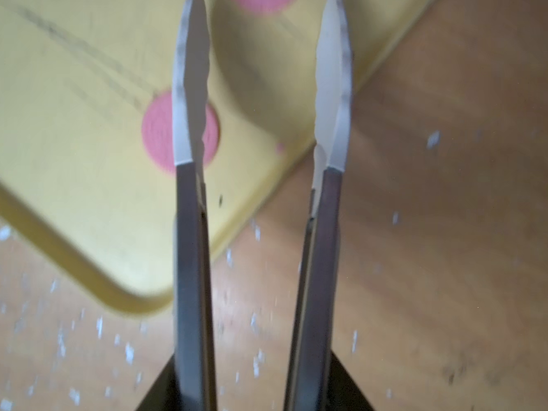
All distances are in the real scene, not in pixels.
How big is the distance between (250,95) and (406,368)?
179mm

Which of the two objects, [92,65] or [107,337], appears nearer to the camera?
[92,65]

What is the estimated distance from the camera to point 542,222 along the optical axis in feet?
0.56

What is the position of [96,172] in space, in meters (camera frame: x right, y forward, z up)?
(-0.102, 0.148, 0.018)

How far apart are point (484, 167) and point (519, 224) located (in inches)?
1.49

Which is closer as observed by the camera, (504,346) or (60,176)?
(60,176)

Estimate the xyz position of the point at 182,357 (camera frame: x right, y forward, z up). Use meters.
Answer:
(-0.021, 0.059, -0.031)

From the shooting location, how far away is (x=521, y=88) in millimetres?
160

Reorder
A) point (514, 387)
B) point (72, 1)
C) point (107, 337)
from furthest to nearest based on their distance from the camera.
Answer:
1. point (514, 387)
2. point (107, 337)
3. point (72, 1)

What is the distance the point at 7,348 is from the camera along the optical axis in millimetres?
163

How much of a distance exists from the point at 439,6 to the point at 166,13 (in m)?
0.14

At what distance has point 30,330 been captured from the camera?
16.2 centimetres

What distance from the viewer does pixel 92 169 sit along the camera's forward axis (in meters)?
0.15

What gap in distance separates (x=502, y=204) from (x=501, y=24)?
0.09 meters

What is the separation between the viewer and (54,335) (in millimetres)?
163

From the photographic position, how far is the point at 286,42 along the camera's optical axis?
14.6 cm

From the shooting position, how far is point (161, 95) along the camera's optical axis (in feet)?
0.47

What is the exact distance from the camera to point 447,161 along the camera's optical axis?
0.534ft

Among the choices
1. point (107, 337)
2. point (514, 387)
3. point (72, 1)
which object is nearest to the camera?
point (72, 1)

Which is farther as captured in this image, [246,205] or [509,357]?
[509,357]

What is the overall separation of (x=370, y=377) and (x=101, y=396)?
0.17 m

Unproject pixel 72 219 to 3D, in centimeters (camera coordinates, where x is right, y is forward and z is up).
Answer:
(-12.0, 15.2, -0.8)

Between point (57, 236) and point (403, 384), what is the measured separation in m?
0.23
